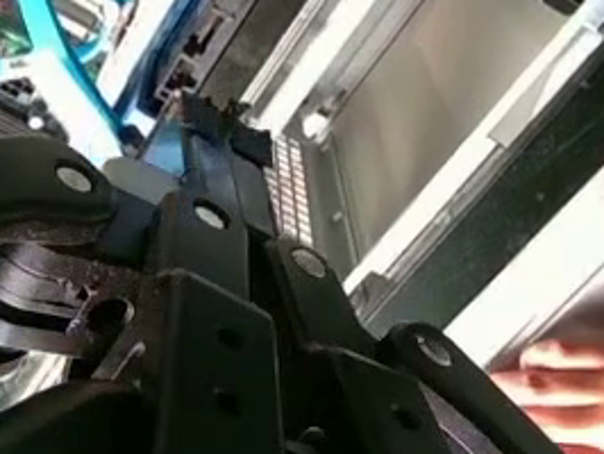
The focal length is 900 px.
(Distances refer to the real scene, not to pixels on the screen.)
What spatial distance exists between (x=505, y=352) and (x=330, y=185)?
0.175m

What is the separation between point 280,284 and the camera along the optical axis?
12.6 cm

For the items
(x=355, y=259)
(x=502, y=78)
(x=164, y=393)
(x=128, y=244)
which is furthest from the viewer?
(x=355, y=259)

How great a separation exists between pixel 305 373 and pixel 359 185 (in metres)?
0.229

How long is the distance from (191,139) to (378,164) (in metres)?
0.184

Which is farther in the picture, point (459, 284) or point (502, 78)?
point (502, 78)

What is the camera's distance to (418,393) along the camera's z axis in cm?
10.5

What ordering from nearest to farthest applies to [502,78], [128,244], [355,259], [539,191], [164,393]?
[164,393], [128,244], [539,191], [502,78], [355,259]

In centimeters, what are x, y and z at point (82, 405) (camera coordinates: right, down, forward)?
(-2.1, 1.7, 8.3)

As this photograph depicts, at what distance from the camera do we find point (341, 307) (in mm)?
126

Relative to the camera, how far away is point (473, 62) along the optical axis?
0.296 meters

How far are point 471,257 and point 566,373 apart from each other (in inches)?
10.03

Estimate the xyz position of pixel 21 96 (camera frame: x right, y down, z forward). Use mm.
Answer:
(-115, -54, 358)

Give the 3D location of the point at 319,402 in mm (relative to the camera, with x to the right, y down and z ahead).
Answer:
(2, 20, 104)

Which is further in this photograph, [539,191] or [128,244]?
[539,191]

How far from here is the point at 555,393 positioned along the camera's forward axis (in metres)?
0.456

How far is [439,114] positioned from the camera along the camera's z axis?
30.2 cm

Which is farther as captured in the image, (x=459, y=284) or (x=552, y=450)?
(x=459, y=284)

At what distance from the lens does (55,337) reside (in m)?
0.110

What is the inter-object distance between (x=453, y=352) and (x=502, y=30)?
182 millimetres

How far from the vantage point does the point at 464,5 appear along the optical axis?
1.062 ft

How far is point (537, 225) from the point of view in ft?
0.740
